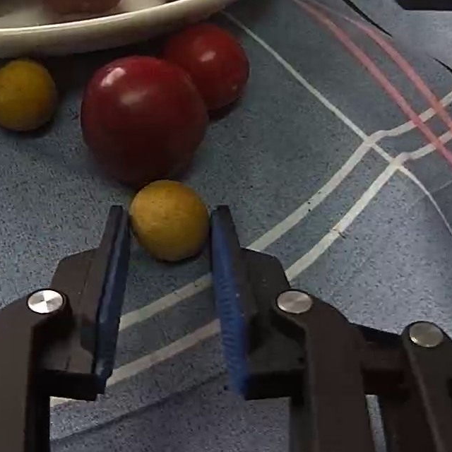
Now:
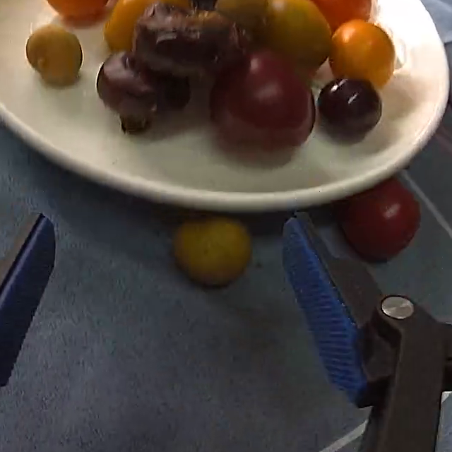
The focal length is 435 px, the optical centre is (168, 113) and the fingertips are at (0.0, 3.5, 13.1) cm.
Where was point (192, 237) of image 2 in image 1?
out of view
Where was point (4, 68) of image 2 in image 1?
out of view
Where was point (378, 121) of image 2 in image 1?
out of view
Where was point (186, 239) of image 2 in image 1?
out of view
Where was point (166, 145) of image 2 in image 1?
[3, 19]
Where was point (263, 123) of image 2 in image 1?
out of view
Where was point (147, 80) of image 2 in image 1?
out of view
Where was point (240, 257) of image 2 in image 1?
[37, 95]
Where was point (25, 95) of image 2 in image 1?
out of view
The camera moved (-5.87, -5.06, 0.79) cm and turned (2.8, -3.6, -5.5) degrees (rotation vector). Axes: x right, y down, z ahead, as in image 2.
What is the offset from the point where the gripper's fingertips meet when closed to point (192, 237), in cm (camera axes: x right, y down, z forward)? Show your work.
Match in image 1: out of view, so can't triangulate
Estimated depth ≈ 13.9 cm
Right of the camera = (x - centre x) × depth / focal length = (192 - 168) × 13.9 / 435 = 0.8 cm
Down from the camera = (y - centre y) × depth / focal length = (237 - 113) × 13.9 / 435 = 4.0 cm
From the fingertips = (right, down, depth) - fingertips = (0.8, 4.0, 13.9) - (0.0, 3.5, 13.1) = (0.8, 0.5, 0.8) cm
Between the fingers? maybe
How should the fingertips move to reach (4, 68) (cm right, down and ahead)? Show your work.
Match in image 1: out of view, so can't triangulate
Estimated depth ≈ 18.0 cm
Right of the camera ≈ -7.2 cm
Down from the camera ≈ -2.0 cm
From the fingertips = (right, down, depth) - fingertips = (-7.2, -2.0, 18.0) - (0.0, 3.5, 13.1) = (-7.2, -5.5, 4.9) cm
Between the fingers? no
